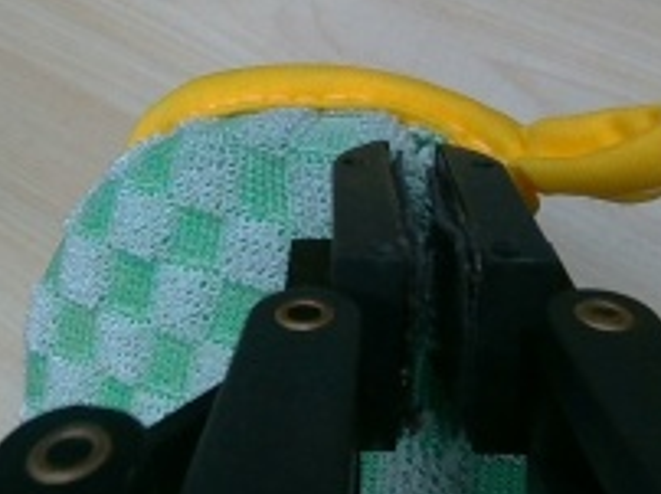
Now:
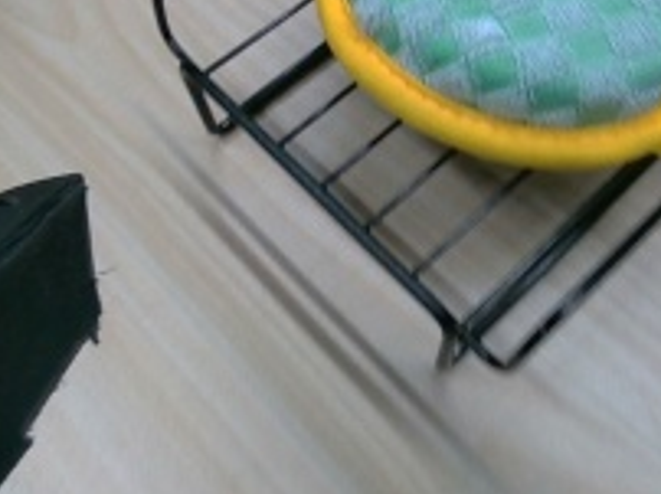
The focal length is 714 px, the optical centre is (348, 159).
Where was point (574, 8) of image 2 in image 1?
out of view
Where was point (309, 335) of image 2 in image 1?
out of view
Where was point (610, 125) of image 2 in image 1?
out of view
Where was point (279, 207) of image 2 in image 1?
out of view
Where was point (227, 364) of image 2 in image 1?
out of view
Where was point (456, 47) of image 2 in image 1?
out of view
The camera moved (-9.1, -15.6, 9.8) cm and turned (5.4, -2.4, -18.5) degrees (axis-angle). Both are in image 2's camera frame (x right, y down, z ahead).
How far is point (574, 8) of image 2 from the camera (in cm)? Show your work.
Same point in image 1: out of view, so can't triangulate
Depth ≈ 18.1 cm
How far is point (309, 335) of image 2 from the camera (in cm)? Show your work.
Same point in image 1: out of view, so can't triangulate
Depth ≈ 20.8 cm
